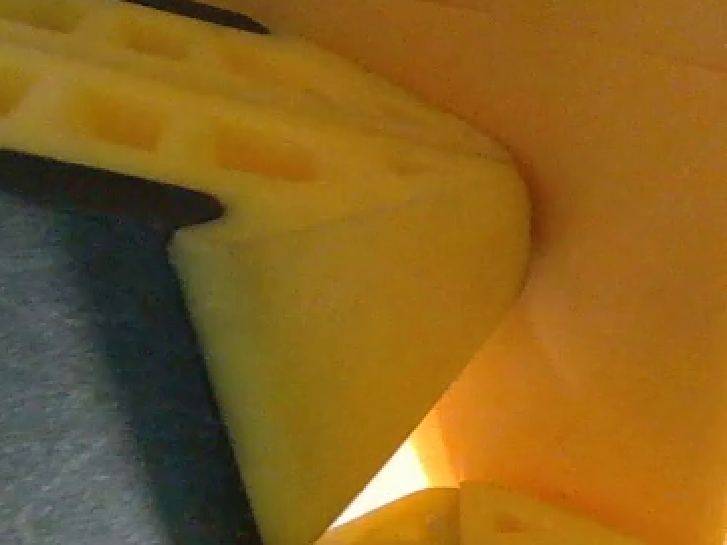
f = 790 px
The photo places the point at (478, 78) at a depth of 3.3 inches.
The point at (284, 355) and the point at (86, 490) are 0.8 inches apart.
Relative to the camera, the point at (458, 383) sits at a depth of 3.8 inches.
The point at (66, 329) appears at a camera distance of 2.2 inches.
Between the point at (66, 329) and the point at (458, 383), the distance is 2.1 inches.
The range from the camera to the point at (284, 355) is 2.4 inches.
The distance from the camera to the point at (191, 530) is 2.7 inches.
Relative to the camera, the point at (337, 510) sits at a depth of 2.8 inches.
